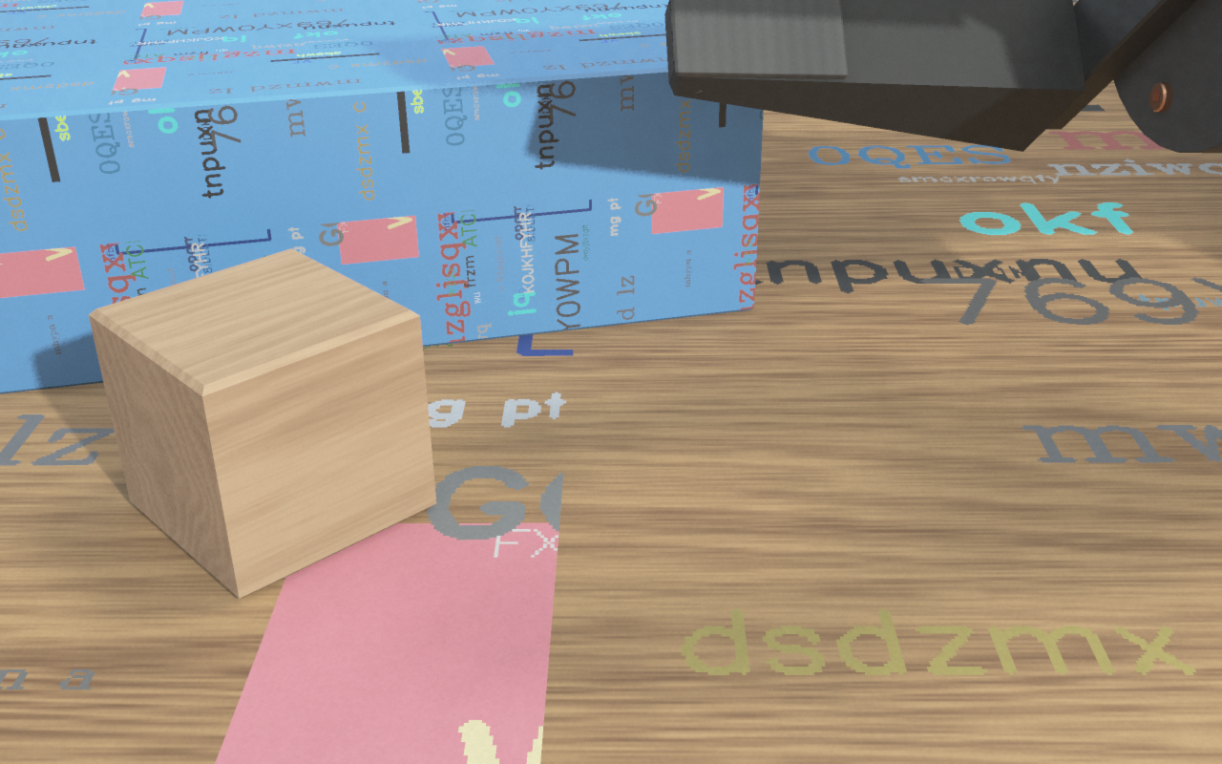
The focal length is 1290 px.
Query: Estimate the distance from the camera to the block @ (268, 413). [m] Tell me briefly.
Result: The block @ (268, 413) is at a depth of 0.203 meters.
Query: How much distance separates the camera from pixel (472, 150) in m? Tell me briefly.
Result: The image puts pixel (472, 150) at a depth of 0.274 meters.
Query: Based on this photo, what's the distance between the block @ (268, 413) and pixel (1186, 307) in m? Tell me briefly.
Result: Straight-line distance, the block @ (268, 413) to pixel (1186, 307): 0.219 meters.
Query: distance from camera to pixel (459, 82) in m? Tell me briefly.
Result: The depth of pixel (459, 82) is 0.268 meters.
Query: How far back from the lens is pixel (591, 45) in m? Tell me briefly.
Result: Pixel (591, 45) has a depth from the camera of 0.294 meters.
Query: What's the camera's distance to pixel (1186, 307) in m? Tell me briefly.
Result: Along the camera's viewing axis, pixel (1186, 307) is 0.308 meters out.
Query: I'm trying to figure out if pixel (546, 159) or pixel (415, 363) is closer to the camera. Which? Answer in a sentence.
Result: In the depth comparison of pixel (546, 159) and pixel (415, 363), the closer one is pixel (415, 363).
